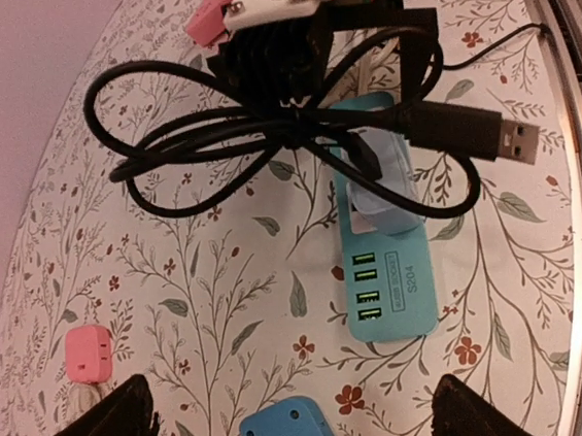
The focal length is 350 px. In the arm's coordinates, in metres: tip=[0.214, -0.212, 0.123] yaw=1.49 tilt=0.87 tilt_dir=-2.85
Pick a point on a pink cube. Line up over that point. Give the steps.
Pink cube: pixel (90, 341)
Where the gripper would land: (372, 370)
Error right in the image ~ -0.259 m
Error up in the image ~ 0.006 m
Image right, in the arm's axes = (cos(yaw), sin(yaw)) = (cos(1.49), sin(1.49)) = (0.081, 0.997)
Image up, in the arm's axes = (-sin(yaw), cos(yaw)) = (-0.997, 0.081)
Move = error right * image right + error up * image up = -0.259 * (0.081, 0.997) + 0.006 * (-0.997, 0.081) = (-0.027, -0.258) m
Target = tip + move = (0.214, -0.212) + (-0.027, -0.258) = (0.187, -0.470) m
Distance to move = sqrt((-0.027)**2 + (-0.258)**2) = 0.259 m
Lined up before the move (within 0.02 m)? 0.259 >= 0.02, so no
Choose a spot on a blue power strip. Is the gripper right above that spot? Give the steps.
Blue power strip: pixel (389, 277)
Where the gripper would land: (372, 370)
Error right in the image ~ 0.017 m
Error up in the image ~ 0.054 m
Image right, in the arm's axes = (cos(yaw), sin(yaw)) = (cos(1.49), sin(1.49)) = (0.081, 0.997)
Image up, in the arm's axes = (-sin(yaw), cos(yaw)) = (-0.997, 0.081)
Move = error right * image right + error up * image up = 0.017 * (0.081, 0.997) + 0.054 * (-0.997, 0.081) = (-0.052, 0.021) m
Target = tip + move = (0.214, -0.212) + (-0.052, 0.021) = (0.162, -0.191) m
Distance to move = sqrt((-0.052)**2 + 0.021**2) = 0.056 m
Lined up (within 0.02 m)? 0.056 >= 0.02, so no
